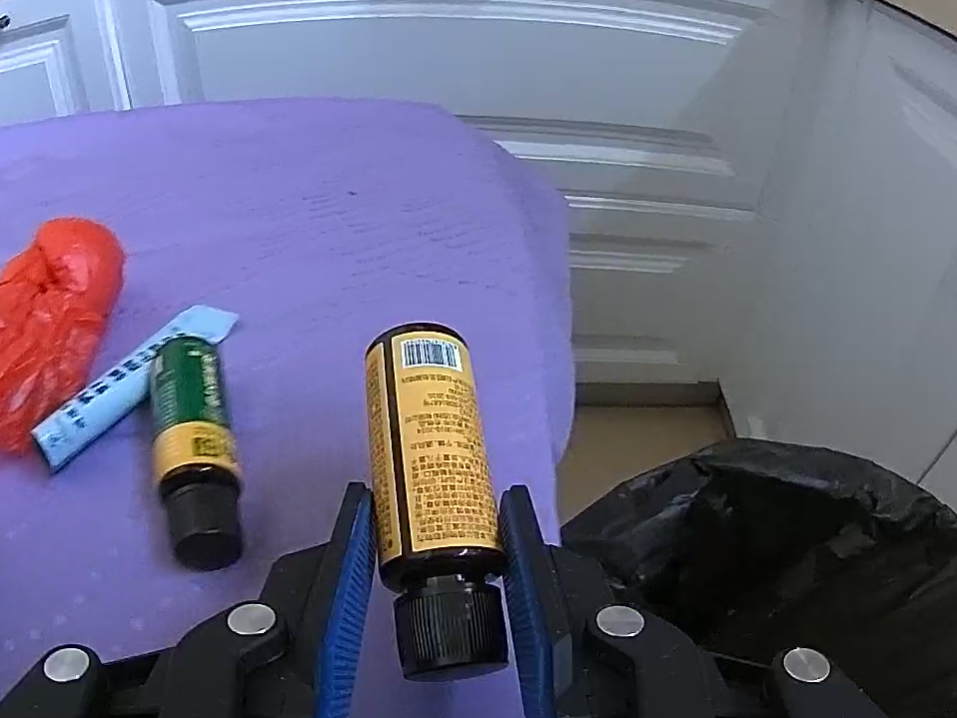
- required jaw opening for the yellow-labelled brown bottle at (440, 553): 2.2 cm.
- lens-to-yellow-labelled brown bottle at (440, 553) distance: 10.2 cm.
